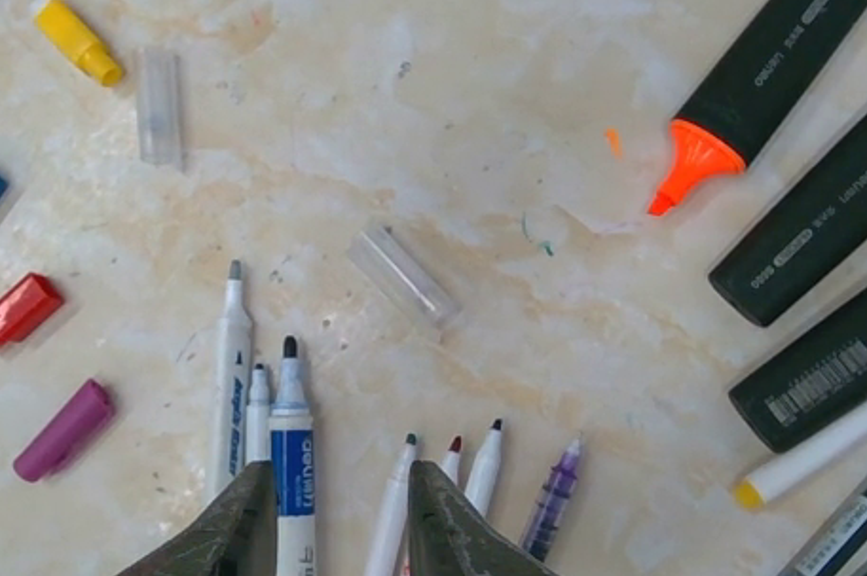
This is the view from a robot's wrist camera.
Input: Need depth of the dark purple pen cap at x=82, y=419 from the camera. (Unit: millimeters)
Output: 283
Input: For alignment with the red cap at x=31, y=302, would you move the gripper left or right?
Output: left
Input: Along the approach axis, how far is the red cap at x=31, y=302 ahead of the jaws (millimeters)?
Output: 123
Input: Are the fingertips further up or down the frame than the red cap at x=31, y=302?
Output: down
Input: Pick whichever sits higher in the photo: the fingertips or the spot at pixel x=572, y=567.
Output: the fingertips
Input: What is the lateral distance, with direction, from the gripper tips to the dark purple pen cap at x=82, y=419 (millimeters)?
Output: left by 93
